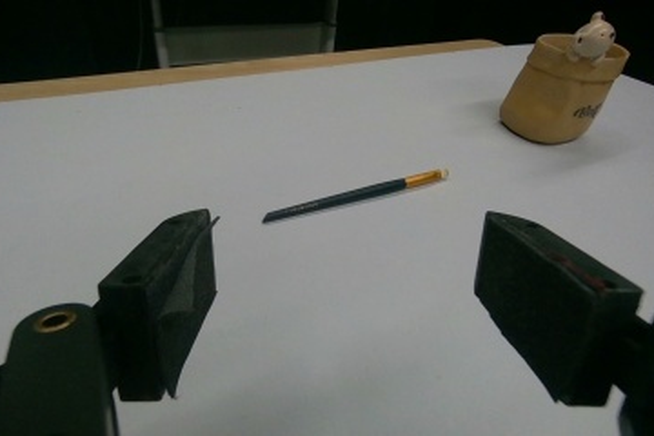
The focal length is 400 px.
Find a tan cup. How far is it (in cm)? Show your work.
Pixel: (560, 89)
Opposite edges: (524, 66), (599, 106)
Size in pixels = sqrt((599 - 524)**2 + (106 - 66)**2) = 85 px
Real size ~ 7.3 cm
Depth = focal length * real size / size in pixels = 400 * 7.3 / 85 = 34.4 cm
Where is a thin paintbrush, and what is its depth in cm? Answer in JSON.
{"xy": [415, 180], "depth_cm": 29.0}
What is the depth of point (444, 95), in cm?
43.7
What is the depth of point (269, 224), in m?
0.25
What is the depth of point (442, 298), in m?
0.21
